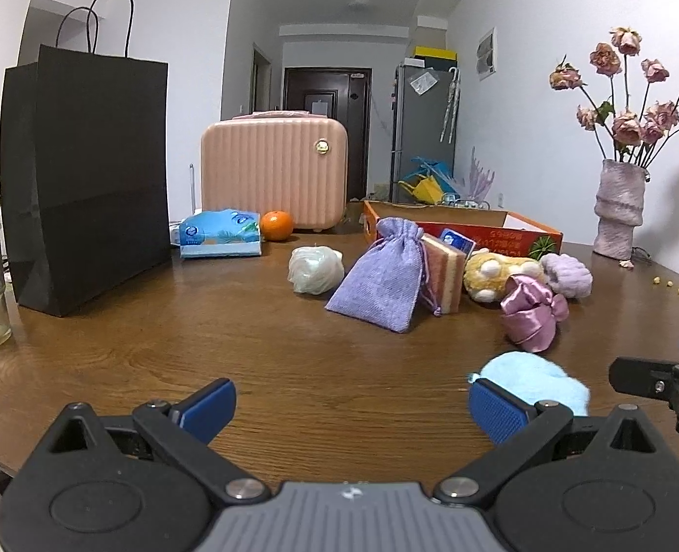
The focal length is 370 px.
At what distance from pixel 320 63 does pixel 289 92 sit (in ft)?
1.893

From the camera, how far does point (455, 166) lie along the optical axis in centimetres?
308.8

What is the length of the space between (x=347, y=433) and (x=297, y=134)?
0.608 meters

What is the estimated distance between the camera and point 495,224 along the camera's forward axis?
0.758m

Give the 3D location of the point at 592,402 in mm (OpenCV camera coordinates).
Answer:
(205, 101, 233)

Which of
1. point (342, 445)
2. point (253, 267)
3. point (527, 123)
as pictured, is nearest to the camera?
point (342, 445)

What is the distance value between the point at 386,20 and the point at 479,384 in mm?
4891

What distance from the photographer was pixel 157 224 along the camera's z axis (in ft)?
1.721

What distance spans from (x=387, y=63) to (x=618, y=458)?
5226 mm

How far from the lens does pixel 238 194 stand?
724mm

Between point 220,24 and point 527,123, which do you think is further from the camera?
point 220,24

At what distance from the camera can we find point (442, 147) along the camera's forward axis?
3095mm

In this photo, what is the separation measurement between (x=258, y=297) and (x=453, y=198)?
2.325 meters

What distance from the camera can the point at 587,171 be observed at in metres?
1.134

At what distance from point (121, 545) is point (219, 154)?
0.751 meters

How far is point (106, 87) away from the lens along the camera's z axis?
1.197 feet

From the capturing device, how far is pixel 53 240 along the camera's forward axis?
1.064 ft

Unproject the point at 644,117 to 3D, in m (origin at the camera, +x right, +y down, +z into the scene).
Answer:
(0.688, -0.375, 0.556)

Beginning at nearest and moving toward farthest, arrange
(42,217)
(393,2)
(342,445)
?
(342,445) < (42,217) < (393,2)

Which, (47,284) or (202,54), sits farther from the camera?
(202,54)

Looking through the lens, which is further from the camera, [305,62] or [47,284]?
[305,62]

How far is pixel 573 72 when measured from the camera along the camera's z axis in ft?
1.731

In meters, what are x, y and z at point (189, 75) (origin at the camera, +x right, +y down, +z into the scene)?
(-1.245, -1.659, 2.517)
